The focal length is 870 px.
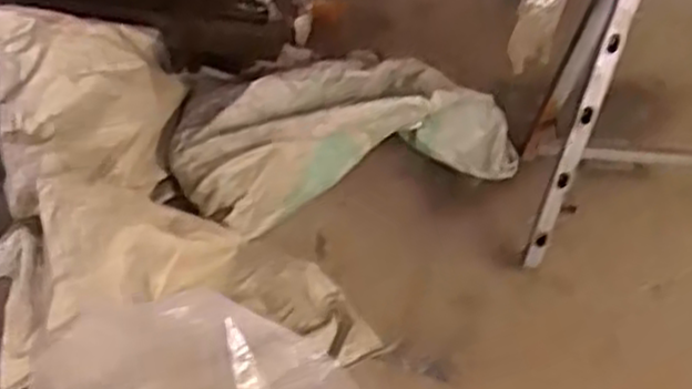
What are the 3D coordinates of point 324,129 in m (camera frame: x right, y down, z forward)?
(-0.048, -0.145, 1.927)

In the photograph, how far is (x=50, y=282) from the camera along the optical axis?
1.72 m

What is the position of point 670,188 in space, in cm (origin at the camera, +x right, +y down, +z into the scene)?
(75.4, -1.3, 205.4)

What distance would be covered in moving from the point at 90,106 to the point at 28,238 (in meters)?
0.35

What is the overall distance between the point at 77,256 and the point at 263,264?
0.40 metres

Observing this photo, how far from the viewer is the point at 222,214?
77.33 inches

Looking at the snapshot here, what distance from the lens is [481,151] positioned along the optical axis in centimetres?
211.6

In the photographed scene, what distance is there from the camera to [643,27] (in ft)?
7.62

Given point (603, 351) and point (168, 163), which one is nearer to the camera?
point (603, 351)

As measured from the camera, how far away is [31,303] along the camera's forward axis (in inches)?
64.75

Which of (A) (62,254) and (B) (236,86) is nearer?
(A) (62,254)

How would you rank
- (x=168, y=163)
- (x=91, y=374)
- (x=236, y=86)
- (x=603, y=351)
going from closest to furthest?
(x=91, y=374) < (x=603, y=351) < (x=168, y=163) < (x=236, y=86)

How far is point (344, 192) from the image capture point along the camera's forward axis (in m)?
2.00

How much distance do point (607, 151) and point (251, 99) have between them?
843mm

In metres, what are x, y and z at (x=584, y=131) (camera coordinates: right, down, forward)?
(0.461, -0.122, 1.699)

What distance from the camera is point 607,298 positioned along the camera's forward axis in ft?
6.15

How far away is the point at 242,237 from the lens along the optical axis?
1961 millimetres

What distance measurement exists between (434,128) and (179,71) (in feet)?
2.19

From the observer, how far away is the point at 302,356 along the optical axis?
1666 millimetres

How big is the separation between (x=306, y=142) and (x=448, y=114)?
356 millimetres

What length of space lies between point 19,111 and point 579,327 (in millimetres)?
1318

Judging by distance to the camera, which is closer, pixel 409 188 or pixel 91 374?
pixel 91 374

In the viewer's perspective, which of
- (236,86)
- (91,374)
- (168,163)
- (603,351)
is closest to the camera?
(91,374)
